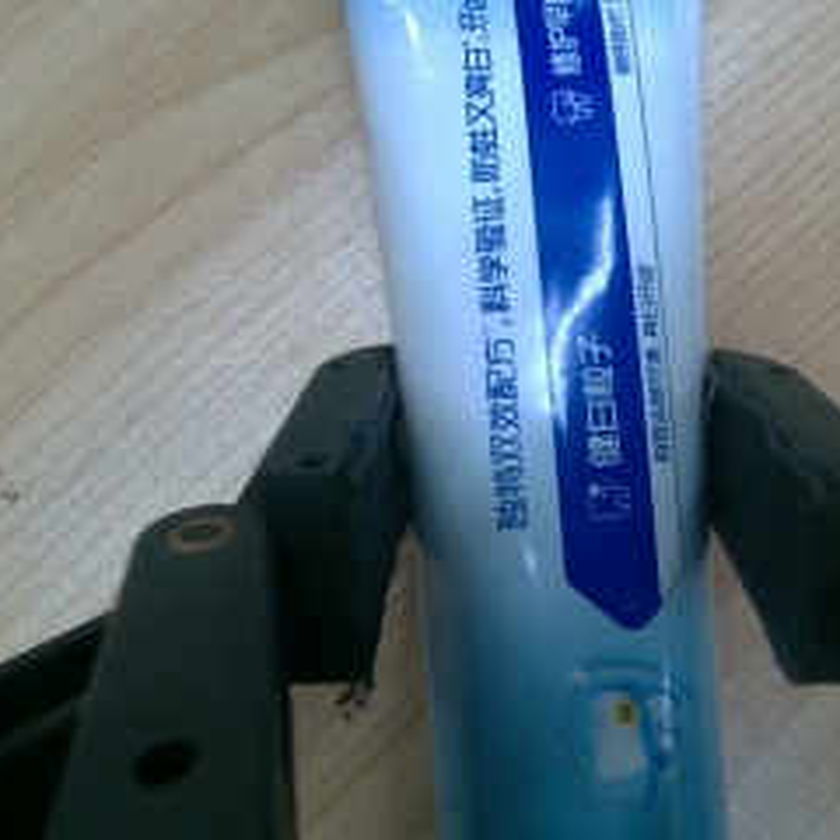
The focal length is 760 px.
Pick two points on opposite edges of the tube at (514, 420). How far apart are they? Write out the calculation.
Physical span: about 3.3 cm
Opposite edges: (402, 424), (700, 414)
Span in the image = sqrt((700 - 402)^2 + (424 - 414)^2) = 298 px
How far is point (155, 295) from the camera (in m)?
0.114
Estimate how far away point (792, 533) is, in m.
0.074
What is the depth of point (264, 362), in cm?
11.5
